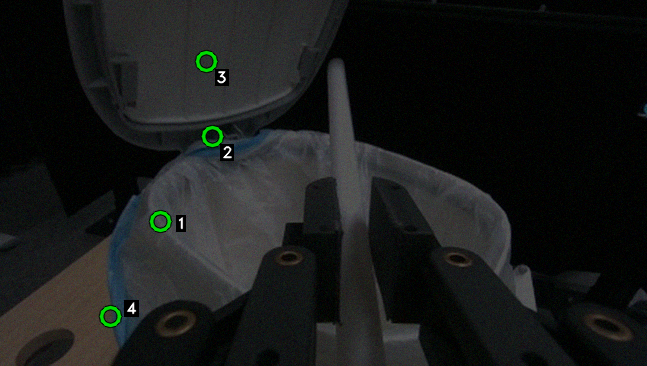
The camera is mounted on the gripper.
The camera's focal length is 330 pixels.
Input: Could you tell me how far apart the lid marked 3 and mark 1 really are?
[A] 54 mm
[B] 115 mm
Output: B
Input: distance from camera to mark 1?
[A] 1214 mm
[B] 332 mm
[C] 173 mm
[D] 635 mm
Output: C
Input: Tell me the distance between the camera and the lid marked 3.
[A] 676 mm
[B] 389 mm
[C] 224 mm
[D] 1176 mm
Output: C
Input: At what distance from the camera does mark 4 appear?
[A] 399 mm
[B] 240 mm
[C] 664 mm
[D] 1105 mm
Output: A
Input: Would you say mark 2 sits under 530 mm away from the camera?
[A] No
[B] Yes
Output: B
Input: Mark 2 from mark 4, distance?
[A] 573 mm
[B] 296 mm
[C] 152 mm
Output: B
